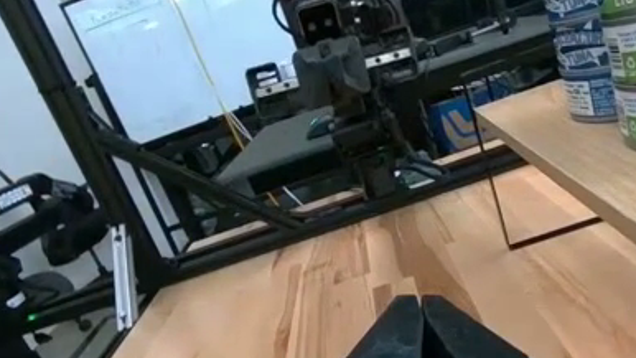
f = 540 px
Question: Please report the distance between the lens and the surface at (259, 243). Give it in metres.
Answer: 0.798 metres

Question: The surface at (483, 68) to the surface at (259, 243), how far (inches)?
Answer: 19.9 inches

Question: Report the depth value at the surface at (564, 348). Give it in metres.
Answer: 0.351 metres

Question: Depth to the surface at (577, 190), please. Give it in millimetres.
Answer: 251 millimetres

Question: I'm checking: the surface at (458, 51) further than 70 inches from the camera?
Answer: No

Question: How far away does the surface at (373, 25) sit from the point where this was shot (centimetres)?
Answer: 60.8 centimetres

